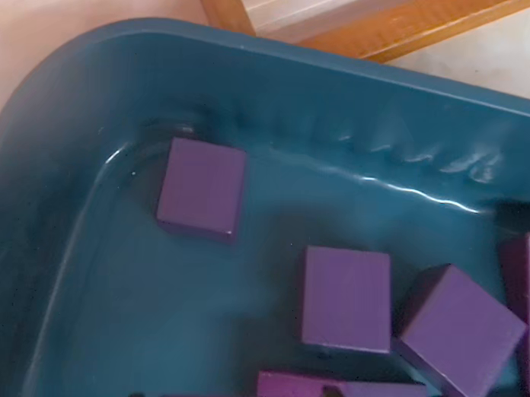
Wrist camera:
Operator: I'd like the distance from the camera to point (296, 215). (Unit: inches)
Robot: 8.5 inches
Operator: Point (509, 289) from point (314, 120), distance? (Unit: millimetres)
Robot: 95 millimetres
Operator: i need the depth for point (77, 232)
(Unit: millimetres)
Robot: 212 millimetres
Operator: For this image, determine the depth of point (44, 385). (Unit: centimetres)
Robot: 20.2 centimetres
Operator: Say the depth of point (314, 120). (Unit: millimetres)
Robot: 190 millimetres
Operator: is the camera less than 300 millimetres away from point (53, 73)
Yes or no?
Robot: yes
